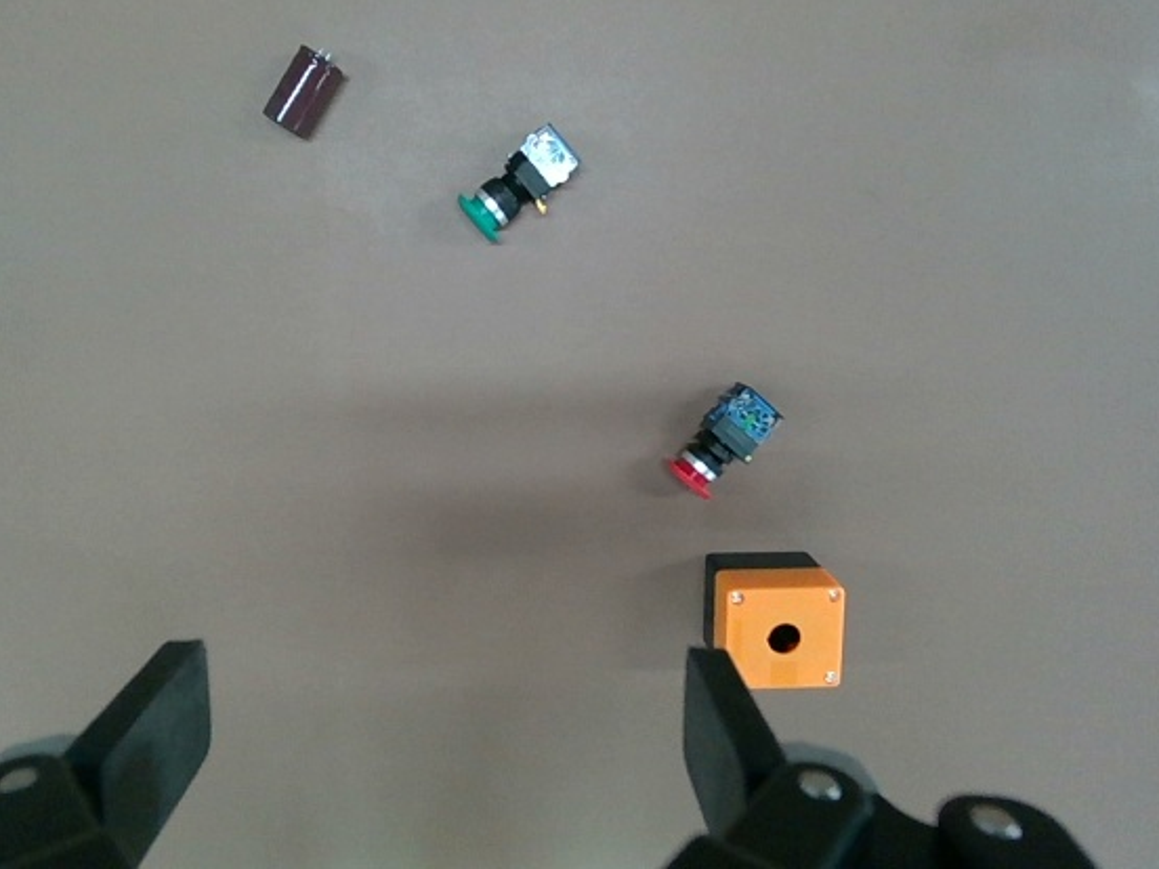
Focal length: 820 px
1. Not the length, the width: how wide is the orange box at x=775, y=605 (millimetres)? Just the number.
88
